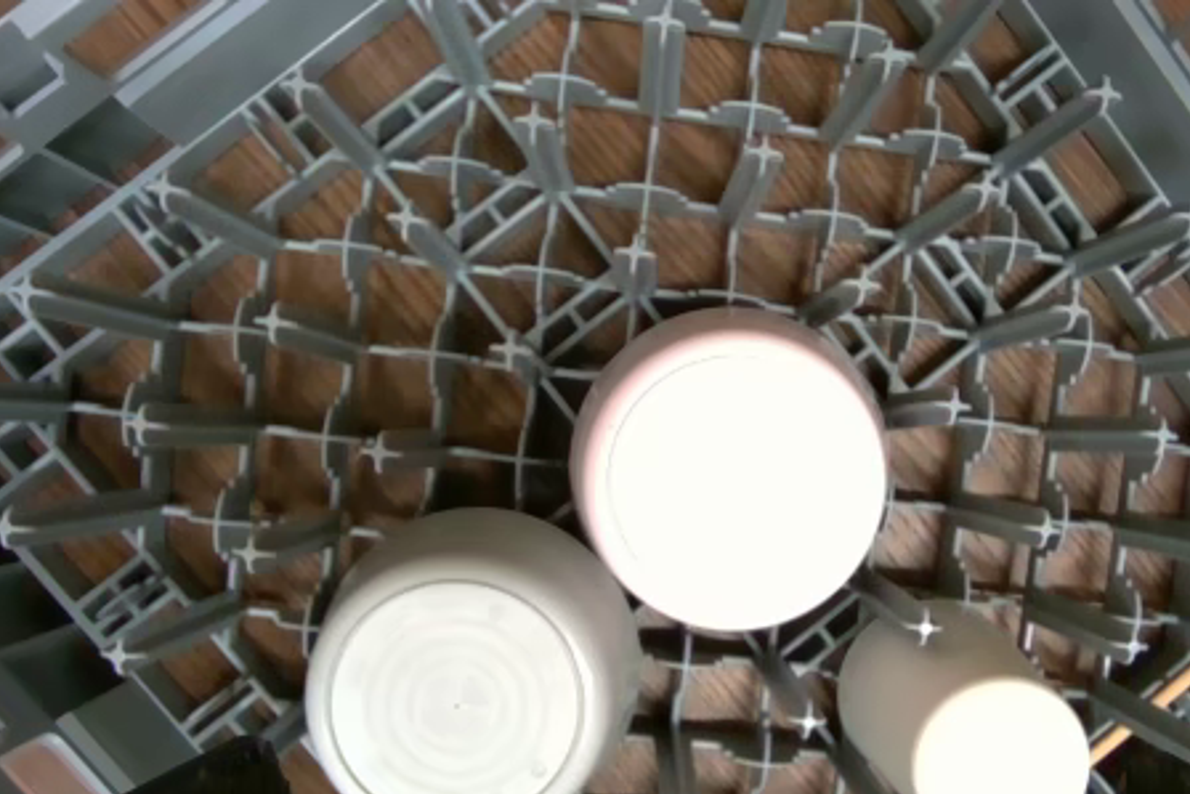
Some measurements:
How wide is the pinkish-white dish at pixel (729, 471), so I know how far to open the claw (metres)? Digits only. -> 0.104
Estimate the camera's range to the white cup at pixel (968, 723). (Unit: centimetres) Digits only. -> 27.2
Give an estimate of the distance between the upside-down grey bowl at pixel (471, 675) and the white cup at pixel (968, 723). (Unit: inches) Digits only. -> 6.3
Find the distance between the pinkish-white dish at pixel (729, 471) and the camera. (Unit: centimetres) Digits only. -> 27.7
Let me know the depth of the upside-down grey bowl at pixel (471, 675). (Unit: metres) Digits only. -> 0.278
